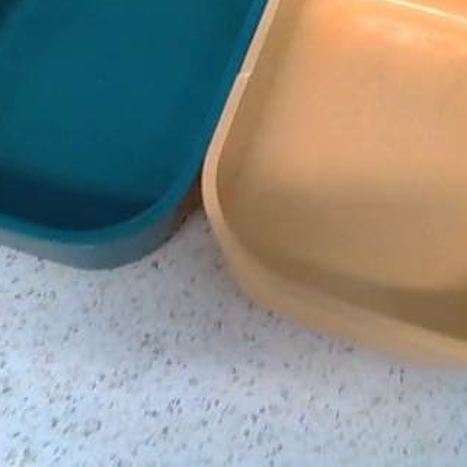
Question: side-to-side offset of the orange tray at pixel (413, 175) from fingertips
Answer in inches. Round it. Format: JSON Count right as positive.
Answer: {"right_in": 5}

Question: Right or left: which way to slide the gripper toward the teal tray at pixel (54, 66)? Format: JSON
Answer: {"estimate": "left"}

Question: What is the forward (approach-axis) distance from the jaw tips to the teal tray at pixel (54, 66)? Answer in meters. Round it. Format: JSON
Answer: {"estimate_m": 0.26}

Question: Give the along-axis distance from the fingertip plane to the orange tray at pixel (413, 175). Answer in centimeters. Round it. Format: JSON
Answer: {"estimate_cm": 21}

